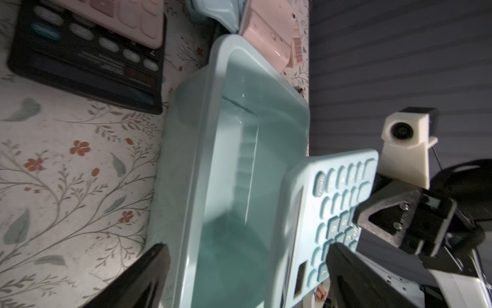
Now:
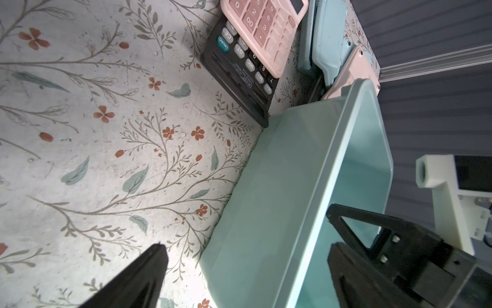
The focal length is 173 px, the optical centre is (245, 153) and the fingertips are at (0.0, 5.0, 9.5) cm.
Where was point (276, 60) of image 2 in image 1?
[144, 27]
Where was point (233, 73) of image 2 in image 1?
[84, 65]
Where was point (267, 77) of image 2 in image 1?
[144, 50]
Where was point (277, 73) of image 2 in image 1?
[152, 43]
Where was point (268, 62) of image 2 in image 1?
[131, 33]
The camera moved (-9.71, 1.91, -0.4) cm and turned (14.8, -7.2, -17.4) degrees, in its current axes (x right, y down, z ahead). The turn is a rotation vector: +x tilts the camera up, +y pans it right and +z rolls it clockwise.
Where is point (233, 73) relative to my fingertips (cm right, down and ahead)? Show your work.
Same point in image 1: (84, 65)
Lens distortion: small
Without the rotation = (84, 65) rotated by (-14.8, 7.2, 17.4) degrees = (155, 88)
Disparity in x = 155 - 233 = -78 px
Pixels from centre = 155 - 245 = -90 px
Depth = (focal length · move right - pixels from centre · move ahead) / disparity = (173 · (-9.71) - (-90) · (-0.4)) / (-78) = (-1679.83 - 36) / (-78) = -1715.83 / (-78) = 22.0 cm
Right of the camera ≈ -1.6 cm
Down from the camera ≈ -9.7 cm
Offset = (right, down, depth) - fingertips = (-1.6, -9.7, 22.0) - (0.0, 5.0, 9.5) = (-1.6, -14.7, 12.5) cm
Between the fingers? no
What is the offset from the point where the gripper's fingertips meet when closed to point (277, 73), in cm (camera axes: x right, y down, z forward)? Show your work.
Same point in image 1: (152, 43)
Lens distortion: small
Without the rotation = (152, 43) rotated by (-14.8, 7.2, 17.4) degrees = (212, 85)
Disparity in x = 212 - 277 = -65 px
Pixels from centre = 212 - 245 = -33 px
Depth = (focal length · move right - pixels from centre · move ahead) / disparity = (173 · (-9.71) - (-33) · (-0.4)) / (-65) = (-1679.83 - 13.2) / (-65) = -1693.03 / (-65) = 26.0 cm
Right of the camera ≈ 4.9 cm
Down from the camera ≈ -11.3 cm
Offset = (right, down, depth) - fingertips = (4.9, -11.3, 26.0) - (0.0, 5.0, 9.5) = (4.9, -16.3, 16.5) cm
Between the fingers? no
